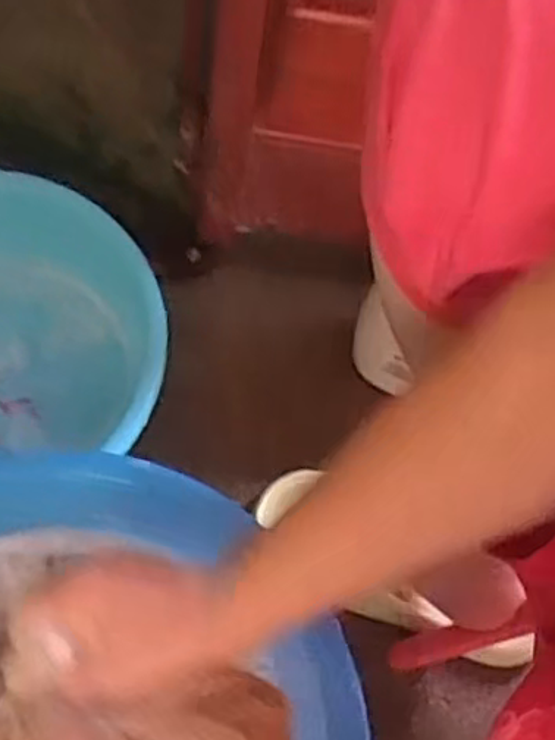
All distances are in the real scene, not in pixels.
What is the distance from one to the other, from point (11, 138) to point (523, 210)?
0.656m

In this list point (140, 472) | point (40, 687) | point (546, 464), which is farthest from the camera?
point (140, 472)

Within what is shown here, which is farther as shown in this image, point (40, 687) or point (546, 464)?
point (40, 687)

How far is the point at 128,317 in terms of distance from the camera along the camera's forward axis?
2.658 ft

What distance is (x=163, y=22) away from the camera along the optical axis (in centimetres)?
79.1

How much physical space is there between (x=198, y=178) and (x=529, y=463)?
0.608 m

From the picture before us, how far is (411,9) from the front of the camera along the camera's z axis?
395mm

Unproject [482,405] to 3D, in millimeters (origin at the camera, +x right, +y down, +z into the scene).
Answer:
(71, 14, 327)

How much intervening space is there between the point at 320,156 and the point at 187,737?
572 millimetres

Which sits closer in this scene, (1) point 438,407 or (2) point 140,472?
(1) point 438,407

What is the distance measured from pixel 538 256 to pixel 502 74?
7.3 cm

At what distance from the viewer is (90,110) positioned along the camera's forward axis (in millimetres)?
856

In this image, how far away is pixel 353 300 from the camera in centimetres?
91.9

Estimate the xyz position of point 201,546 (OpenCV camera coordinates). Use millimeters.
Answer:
(-57, 132, 645)

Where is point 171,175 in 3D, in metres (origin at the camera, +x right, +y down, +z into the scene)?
(-0.107, -0.186, 0.882)

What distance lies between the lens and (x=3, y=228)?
0.808m

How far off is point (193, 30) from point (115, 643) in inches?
22.82

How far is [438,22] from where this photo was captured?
383 millimetres

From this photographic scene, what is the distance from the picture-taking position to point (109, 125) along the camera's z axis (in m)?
0.865

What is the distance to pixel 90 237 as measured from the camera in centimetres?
81.1

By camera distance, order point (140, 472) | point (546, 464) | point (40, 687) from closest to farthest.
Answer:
point (546, 464) → point (40, 687) → point (140, 472)

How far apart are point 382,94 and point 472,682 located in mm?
496
